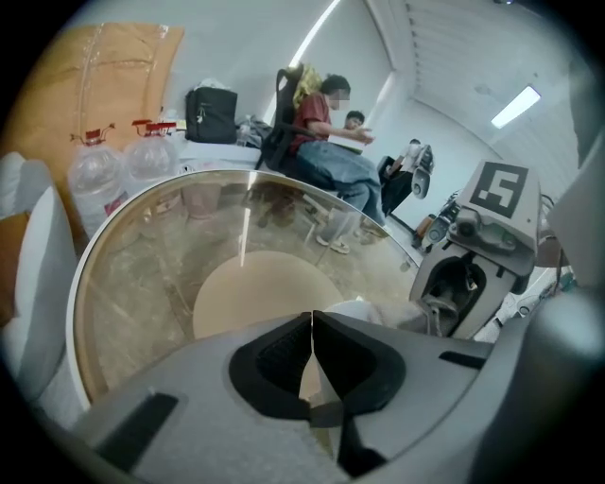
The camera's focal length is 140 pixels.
depth check: the spot at pixel [256, 152] vs the spot at pixel [360, 162], which is farther
spot at pixel [256, 152]
depth check: the spot at pixel [381, 162] vs the spot at pixel [275, 159], which is farther
spot at pixel [381, 162]
depth check: the spot at pixel [254, 179] vs the spot at pixel [400, 142], which is farther
spot at pixel [400, 142]
Compute the depth of the spot at pixel [406, 216] in camera coordinates. (in cm) Just the number.
280.5
Could you tell me how far apart the spot at pixel [360, 162] and the spot at pixel [275, 159] really are in cm? Just the number.
48.0
Find the real distance, not the image one, between the spot at pixel [406, 216] and the spot at pixel [256, 152]. (in cm) Just the number.
320.5
For the log: distance between the spot at pixel [381, 162] and the spot at pixel [400, 142] in cm? Just the number.
61.7
